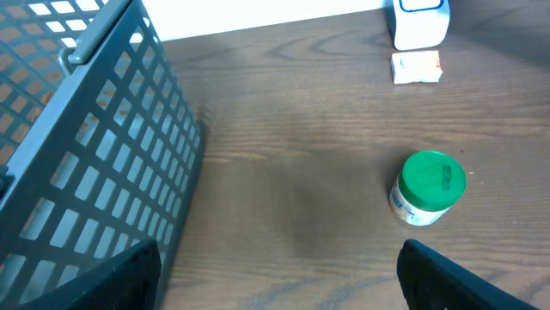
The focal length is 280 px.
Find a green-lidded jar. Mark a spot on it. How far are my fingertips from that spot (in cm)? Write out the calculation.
Where the fingertips would meet: at (274, 254), depth: about 9.5 cm
Green-lidded jar: at (428, 189), depth: about 29.6 cm
Ahead = object depth - fingertip depth = 29.6 - 9.5 = 20.1 cm
Right of the fingertips: about 16.3 cm
Down from the fingertips: about 0.2 cm
Straight-line distance = sqrt(ahead^2 + right^2 + down^2) = sqrt(20.1^2 + 16.3^2 + 0.2^2) = 25.9 cm
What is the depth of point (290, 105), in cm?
49.7
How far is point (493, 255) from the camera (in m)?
0.333
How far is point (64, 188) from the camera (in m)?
0.198
